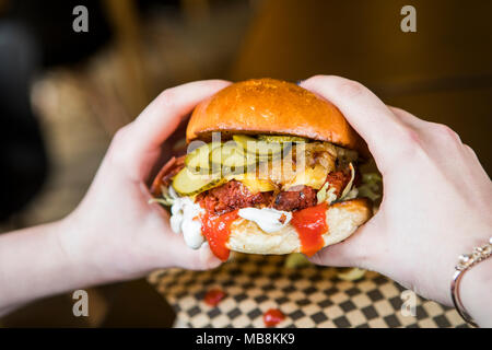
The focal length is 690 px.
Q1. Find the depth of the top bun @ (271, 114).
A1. It's roughly 41.3 centimeters from the lens.

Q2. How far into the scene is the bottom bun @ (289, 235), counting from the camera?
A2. Somewhere near 42.3 centimeters.

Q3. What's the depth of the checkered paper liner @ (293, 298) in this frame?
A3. The checkered paper liner @ (293, 298) sits about 48.8 centimeters away.

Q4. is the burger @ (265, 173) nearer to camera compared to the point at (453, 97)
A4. Yes

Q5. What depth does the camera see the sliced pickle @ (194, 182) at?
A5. Looks like 43.0 centimeters.

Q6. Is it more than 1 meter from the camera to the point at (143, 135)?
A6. No

